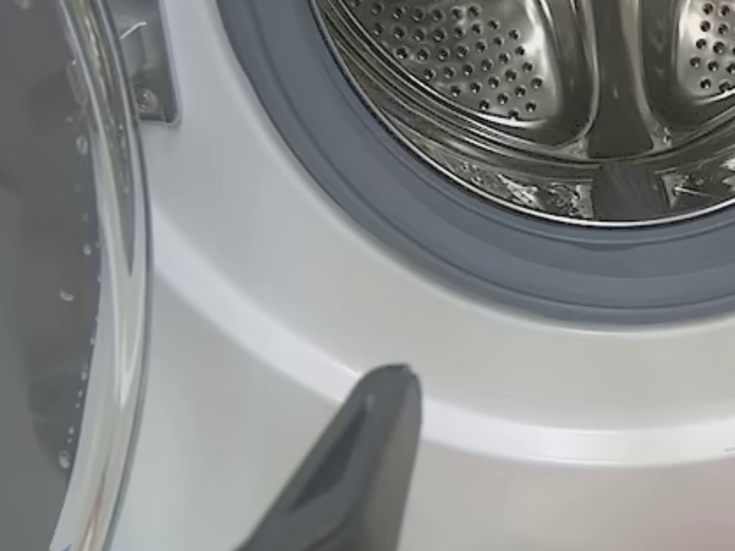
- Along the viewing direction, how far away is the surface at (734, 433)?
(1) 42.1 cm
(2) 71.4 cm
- 1
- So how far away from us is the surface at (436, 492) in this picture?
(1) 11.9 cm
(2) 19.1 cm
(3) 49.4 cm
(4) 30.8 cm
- 3
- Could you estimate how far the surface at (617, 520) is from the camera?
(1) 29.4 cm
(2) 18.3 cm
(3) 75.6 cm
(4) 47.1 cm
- 4
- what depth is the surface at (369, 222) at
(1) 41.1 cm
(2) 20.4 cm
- 1
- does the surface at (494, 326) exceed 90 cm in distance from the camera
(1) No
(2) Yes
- 1
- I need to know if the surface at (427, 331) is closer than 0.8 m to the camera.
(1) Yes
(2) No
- 1
